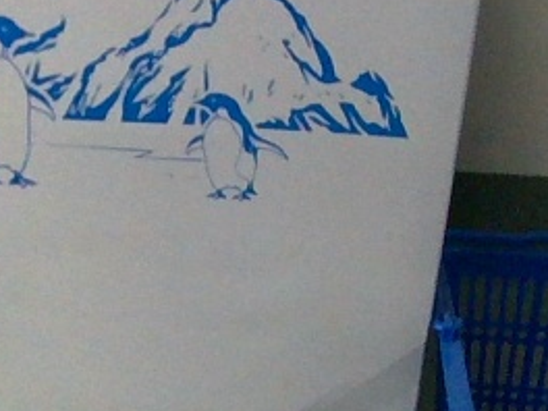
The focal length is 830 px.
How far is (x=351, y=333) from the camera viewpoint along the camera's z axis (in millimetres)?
695

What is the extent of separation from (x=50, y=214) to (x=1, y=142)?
70mm

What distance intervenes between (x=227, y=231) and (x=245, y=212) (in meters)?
0.023

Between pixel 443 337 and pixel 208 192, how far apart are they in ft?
0.736

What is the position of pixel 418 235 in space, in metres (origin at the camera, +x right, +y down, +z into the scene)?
(0.112, 0.024, 0.651)

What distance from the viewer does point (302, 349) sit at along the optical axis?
705 mm

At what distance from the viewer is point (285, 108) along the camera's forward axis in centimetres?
60.9

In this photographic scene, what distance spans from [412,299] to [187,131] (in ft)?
0.745

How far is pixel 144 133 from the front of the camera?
62.5 centimetres

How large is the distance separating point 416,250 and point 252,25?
0.217 m

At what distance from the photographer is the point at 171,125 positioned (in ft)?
2.036

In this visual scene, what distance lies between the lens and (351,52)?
589mm

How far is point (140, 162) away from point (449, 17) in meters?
0.249

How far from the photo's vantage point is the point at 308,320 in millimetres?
691

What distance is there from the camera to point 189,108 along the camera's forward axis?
61.3cm

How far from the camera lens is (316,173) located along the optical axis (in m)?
0.632

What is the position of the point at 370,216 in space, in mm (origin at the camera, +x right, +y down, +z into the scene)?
(74, 10, 646)

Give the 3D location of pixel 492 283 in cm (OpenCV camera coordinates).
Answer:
(21.6, 7.8, 82.3)
